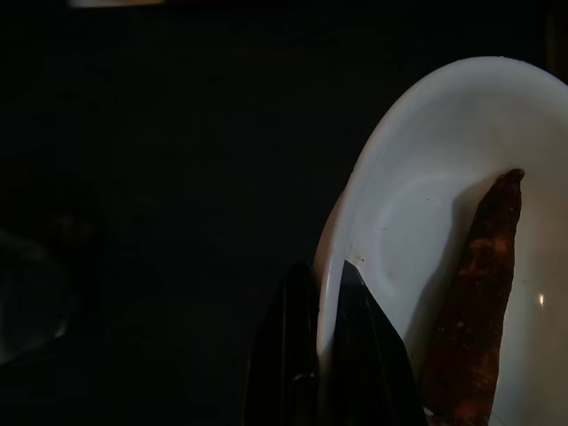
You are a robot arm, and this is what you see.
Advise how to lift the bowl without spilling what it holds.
Keep it level and grip firmly

The point near (418, 214) from the spot at pixel (172, 62), distance?
374 millimetres.

Looking at this photo, what's the depth of the spot at pixel (521, 406)?
140 millimetres.

What's the camera depth reading for the point near (418, 214)?
128 millimetres.

Tell me how much more distant the spot at pixel (172, 62) is than the spot at pixel (508, 173).
274 millimetres.

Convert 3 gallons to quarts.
12 quarts

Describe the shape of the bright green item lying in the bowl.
The item in the bowl is reddish-brown rather than green, and it is long with a tapered end.

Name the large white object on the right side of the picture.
A bowl

